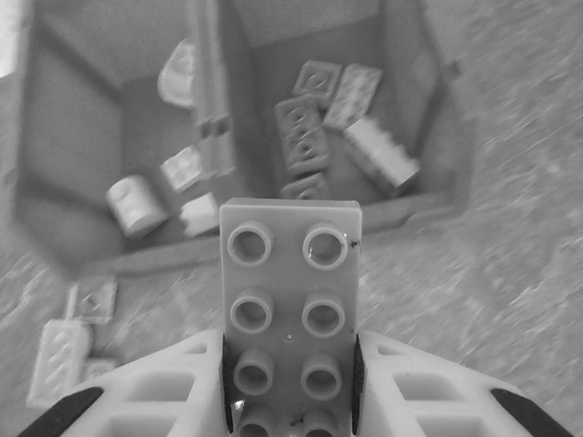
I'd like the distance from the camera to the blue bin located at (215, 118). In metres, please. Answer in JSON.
{"value_m": 0.221}
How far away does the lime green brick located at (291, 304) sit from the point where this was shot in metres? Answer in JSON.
{"value_m": 0.084}
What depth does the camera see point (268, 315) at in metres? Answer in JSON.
{"value_m": 0.081}
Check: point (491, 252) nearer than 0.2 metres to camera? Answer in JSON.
{"value": false}
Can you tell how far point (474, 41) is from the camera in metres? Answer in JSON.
{"value_m": 0.331}
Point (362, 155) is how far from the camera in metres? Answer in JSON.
{"value_m": 0.300}
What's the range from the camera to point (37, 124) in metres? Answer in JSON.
{"value_m": 0.266}
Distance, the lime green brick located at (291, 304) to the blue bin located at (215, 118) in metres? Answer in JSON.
{"value_m": 0.166}
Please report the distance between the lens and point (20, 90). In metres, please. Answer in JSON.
{"value_m": 0.259}
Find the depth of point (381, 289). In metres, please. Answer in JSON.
{"value_m": 0.284}
